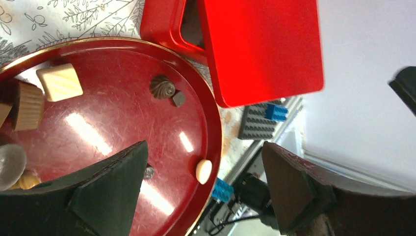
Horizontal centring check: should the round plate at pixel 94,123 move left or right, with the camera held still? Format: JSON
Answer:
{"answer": "right"}
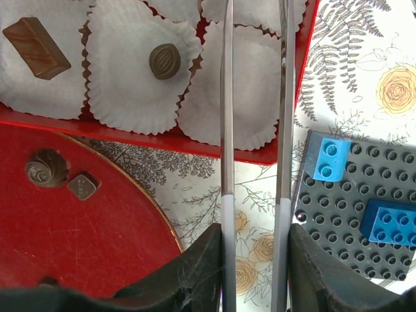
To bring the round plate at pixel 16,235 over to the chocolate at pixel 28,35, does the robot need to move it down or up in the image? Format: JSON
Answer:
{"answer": "up"}
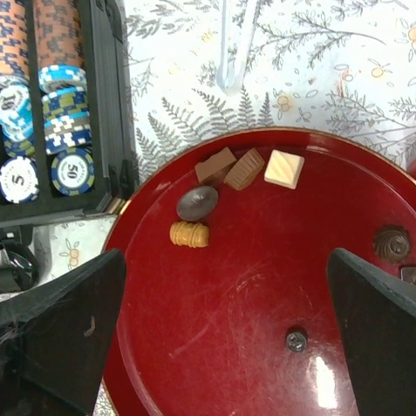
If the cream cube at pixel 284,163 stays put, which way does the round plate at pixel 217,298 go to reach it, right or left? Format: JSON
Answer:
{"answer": "right"}
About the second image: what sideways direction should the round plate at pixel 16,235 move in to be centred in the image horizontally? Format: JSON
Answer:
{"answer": "right"}
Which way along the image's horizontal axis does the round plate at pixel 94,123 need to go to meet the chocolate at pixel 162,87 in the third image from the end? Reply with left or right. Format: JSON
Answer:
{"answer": "right"}
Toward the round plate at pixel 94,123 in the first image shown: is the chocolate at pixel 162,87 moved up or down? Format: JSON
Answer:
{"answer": "down"}
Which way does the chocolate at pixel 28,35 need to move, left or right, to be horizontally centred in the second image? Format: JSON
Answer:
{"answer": "right"}
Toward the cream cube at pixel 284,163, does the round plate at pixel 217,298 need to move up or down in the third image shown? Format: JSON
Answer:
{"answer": "up"}
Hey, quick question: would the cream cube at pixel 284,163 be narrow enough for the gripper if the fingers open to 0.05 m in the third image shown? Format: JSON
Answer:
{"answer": true}
